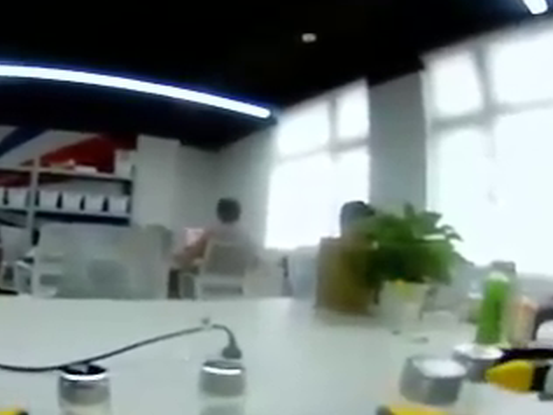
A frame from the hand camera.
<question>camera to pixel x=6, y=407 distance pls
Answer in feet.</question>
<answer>0.9 ft</answer>
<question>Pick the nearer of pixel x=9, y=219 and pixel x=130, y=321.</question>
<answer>Pixel x=130, y=321</answer>
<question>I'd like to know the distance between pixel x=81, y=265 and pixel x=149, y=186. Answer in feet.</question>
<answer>12.6 ft</answer>
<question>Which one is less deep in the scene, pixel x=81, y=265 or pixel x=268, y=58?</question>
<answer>Pixel x=81, y=265</answer>
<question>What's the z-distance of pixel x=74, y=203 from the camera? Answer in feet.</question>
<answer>14.4 ft</answer>
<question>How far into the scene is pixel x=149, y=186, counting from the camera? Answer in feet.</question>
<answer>16.7 ft</answer>
